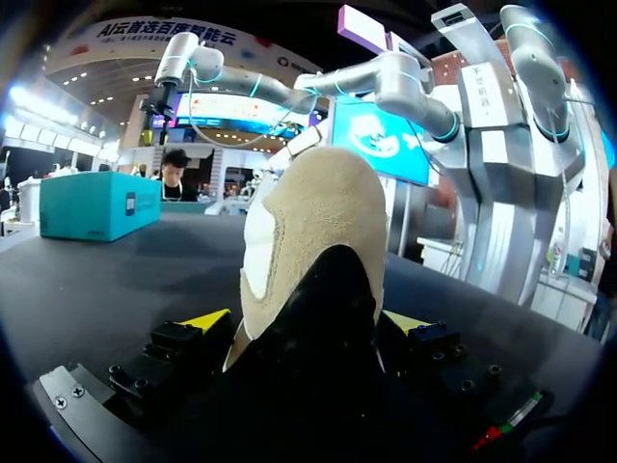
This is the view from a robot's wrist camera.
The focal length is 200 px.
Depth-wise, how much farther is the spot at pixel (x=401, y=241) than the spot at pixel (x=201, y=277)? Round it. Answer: 5 ft.
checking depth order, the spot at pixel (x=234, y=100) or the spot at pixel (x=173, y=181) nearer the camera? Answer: The spot at pixel (x=173, y=181).
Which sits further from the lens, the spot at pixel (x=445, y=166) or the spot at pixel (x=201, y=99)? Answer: The spot at pixel (x=201, y=99).
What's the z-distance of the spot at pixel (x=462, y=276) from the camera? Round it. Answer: 2 ft.
